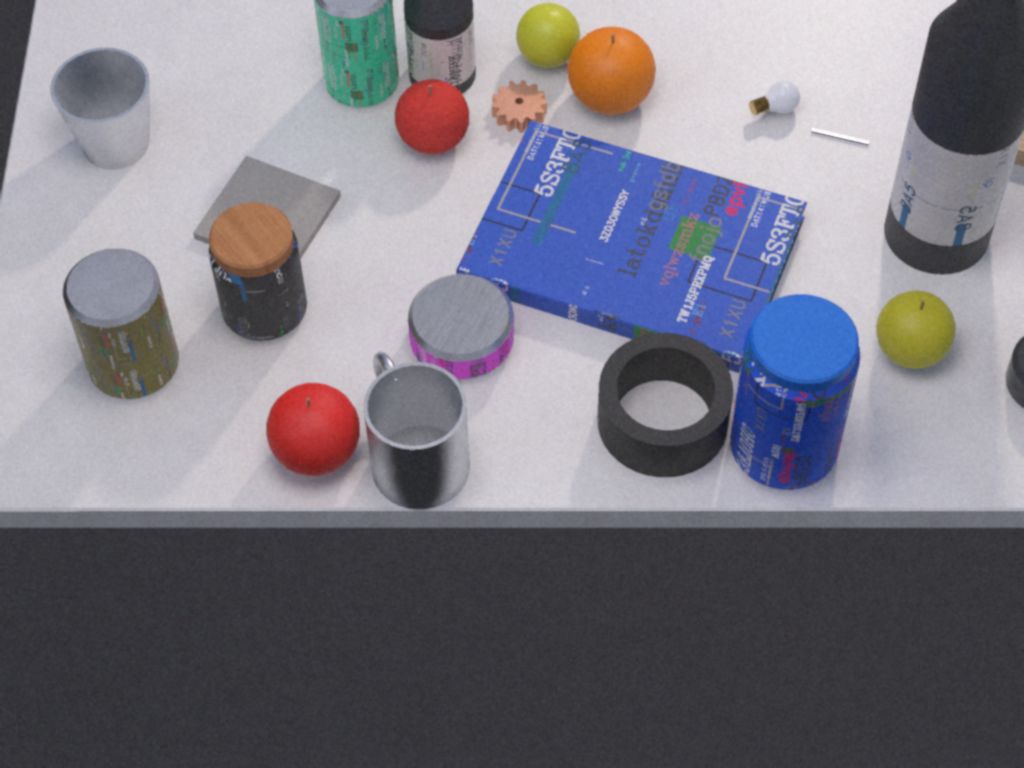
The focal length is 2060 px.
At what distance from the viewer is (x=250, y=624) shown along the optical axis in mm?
2339

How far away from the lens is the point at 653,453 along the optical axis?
1570 millimetres

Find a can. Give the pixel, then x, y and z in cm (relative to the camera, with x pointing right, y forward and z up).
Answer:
(461,325), at (-4.0, 163.6, 4.6)

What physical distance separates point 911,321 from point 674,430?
0.21 metres

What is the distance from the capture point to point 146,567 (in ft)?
7.81

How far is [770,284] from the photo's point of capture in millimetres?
1671

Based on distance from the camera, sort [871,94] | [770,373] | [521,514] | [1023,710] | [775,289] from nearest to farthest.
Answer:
[770,373]
[521,514]
[775,289]
[871,94]
[1023,710]

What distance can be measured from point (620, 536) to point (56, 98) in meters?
0.94

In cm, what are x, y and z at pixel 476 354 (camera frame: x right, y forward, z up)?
(-2.8, 162.3, 2.3)

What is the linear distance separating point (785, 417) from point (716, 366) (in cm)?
11.2

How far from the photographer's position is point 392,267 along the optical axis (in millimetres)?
1711

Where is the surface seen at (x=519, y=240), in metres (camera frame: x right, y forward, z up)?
(0.006, 1.699, 0.118)

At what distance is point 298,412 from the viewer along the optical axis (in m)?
1.56

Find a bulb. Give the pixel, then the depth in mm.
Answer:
[777, 99], 1776 mm

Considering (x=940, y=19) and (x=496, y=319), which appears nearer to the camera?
(x=940, y=19)

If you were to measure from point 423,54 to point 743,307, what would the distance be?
359 millimetres

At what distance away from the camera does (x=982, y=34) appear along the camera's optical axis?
1488 mm

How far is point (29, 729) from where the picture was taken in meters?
2.27

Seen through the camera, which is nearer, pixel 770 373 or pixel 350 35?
pixel 770 373
